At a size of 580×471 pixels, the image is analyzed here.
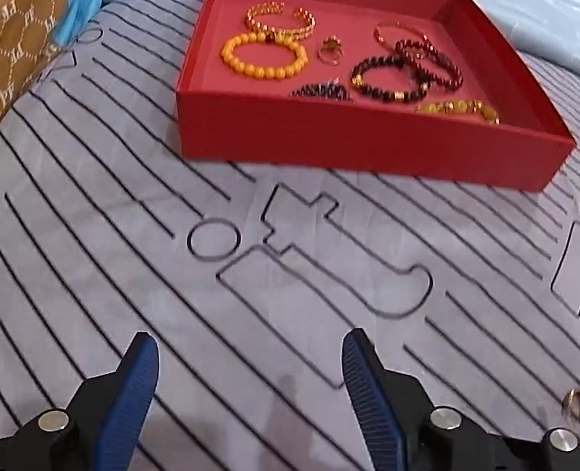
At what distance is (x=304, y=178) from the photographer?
23.2 cm

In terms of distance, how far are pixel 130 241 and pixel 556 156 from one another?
0.832 feet

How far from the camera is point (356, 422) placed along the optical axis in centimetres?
16.2

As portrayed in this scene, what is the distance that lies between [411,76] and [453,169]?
11.4cm

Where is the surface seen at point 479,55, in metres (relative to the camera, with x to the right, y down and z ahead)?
(0.173, -0.158, 0.324)

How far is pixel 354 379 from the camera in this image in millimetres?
112

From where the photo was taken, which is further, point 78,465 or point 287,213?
point 287,213

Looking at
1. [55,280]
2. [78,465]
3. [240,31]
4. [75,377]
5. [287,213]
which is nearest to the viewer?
[78,465]

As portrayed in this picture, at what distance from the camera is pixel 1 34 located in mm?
213

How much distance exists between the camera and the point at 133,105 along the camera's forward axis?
0.821 feet

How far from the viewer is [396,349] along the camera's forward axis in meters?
0.182

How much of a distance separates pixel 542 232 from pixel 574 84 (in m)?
0.269

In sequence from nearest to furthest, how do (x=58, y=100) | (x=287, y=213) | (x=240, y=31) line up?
(x=287, y=213) < (x=58, y=100) < (x=240, y=31)

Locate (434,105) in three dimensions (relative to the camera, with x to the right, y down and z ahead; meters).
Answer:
(0.105, -0.092, 0.279)

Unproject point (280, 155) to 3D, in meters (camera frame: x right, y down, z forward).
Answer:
(-0.005, -0.044, 0.228)

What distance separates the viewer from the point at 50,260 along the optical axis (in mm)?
180

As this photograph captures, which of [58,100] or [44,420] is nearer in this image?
[44,420]

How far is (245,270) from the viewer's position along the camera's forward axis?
19.4 centimetres

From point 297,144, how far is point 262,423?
0.140 metres

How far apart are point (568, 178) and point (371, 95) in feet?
0.551

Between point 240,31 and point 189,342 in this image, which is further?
point 240,31

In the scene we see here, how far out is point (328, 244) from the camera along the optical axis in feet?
0.687

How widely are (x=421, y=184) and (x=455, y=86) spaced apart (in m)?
0.123
